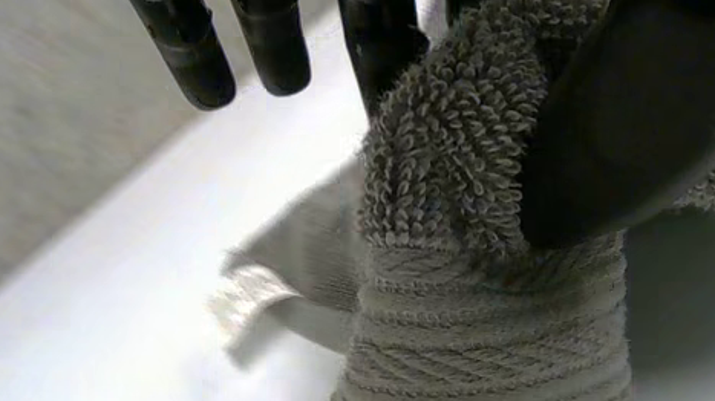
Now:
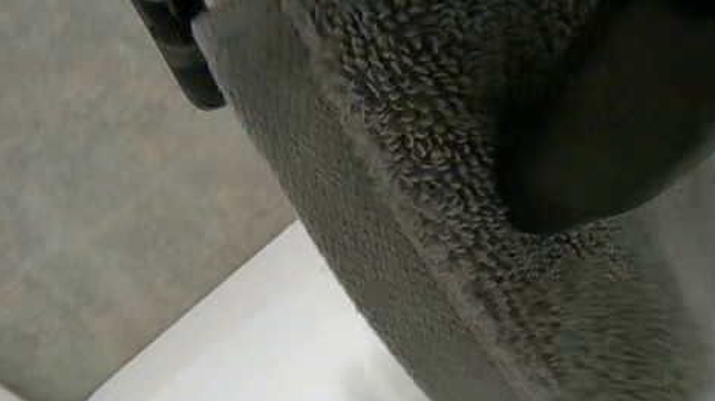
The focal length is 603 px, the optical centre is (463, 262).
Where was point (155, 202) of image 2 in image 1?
out of view
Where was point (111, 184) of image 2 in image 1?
out of view
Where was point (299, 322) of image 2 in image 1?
[61, 356]
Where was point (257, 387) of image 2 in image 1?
out of view
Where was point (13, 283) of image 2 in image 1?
out of view
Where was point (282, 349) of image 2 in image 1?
[38, 391]
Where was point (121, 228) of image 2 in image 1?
out of view
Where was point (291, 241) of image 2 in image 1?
[67, 248]
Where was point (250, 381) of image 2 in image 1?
out of view
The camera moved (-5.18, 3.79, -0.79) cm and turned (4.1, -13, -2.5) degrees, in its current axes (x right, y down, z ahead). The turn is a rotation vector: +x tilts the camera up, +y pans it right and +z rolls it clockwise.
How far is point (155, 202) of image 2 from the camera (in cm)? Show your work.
Same point in image 1: out of view, so can't triangulate
Depth by eye ≈ 59.7 cm
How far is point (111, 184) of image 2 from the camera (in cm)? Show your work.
Same point in image 1: out of view, so can't triangulate
Depth by eye ≈ 57.6 cm
